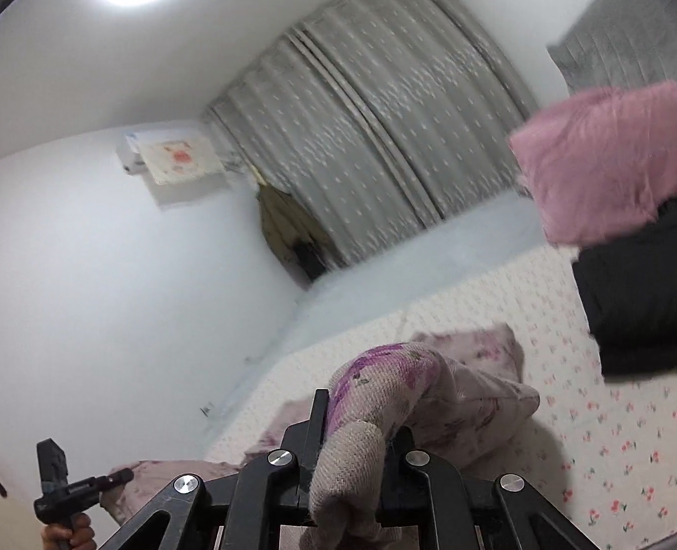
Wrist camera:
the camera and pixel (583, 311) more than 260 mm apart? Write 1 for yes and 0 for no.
1
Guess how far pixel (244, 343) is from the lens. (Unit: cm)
about 214.7 cm
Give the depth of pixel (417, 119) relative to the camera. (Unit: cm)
about 233.9 cm
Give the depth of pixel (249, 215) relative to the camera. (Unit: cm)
about 284.0 cm
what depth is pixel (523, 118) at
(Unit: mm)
about 2003 mm
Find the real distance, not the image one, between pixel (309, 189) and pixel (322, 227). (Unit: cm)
about 39.6 cm
